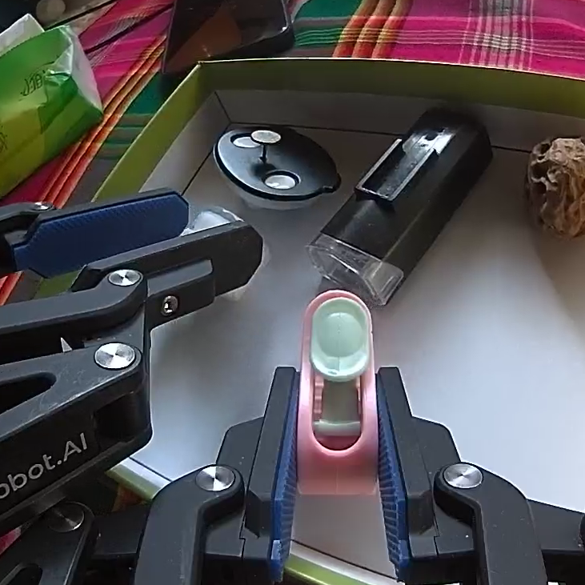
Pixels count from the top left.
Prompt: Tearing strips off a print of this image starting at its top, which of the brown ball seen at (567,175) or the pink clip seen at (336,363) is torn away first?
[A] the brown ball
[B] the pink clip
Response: [A] the brown ball

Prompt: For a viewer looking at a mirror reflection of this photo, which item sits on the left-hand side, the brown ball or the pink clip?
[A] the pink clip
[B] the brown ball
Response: [B] the brown ball

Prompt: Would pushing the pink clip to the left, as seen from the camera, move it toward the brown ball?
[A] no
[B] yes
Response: [A] no

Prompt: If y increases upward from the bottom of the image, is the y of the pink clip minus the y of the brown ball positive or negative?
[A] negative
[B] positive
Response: [A] negative

